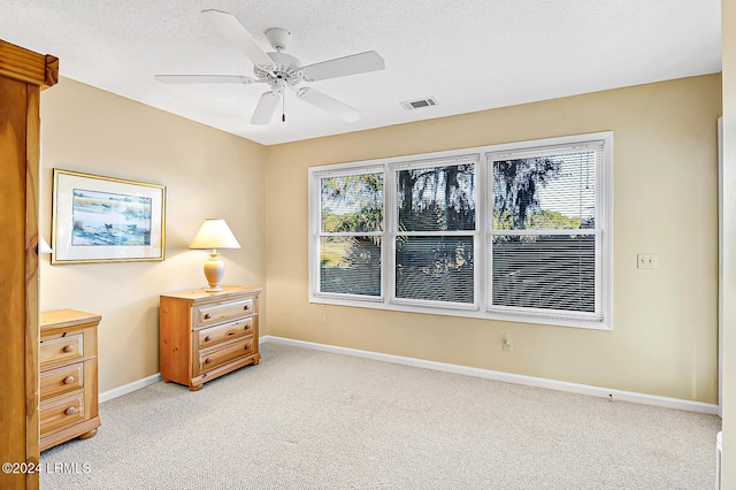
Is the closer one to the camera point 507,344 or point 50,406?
point 50,406

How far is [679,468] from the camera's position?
215cm

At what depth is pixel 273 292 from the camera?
479cm

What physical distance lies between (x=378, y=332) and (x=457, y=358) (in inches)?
33.7

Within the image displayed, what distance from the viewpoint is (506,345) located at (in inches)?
137

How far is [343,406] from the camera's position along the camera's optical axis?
2957 millimetres

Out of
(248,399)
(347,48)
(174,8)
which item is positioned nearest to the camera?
(174,8)

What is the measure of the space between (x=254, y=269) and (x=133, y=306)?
147cm

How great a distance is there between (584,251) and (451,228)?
1152 mm

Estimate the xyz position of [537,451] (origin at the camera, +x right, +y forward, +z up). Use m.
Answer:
(1.03, 2.33, -1.25)

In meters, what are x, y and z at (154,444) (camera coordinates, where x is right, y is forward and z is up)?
(-1.33, 2.40, -1.24)

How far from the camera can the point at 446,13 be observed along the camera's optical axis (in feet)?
6.82

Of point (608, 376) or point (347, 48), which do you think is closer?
point (347, 48)

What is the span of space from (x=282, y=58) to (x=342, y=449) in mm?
2355

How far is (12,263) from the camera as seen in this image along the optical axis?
1.02 m

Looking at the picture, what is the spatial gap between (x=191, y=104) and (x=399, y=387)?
3.09m

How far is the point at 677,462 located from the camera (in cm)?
220

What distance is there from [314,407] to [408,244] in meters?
1.83

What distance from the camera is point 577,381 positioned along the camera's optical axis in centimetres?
321

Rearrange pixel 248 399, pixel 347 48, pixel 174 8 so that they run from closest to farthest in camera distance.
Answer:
pixel 174 8 < pixel 347 48 < pixel 248 399

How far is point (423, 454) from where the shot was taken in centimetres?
230

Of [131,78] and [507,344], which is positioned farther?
[507,344]

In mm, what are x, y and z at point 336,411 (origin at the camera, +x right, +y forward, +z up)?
(-237, 2881, -1243)
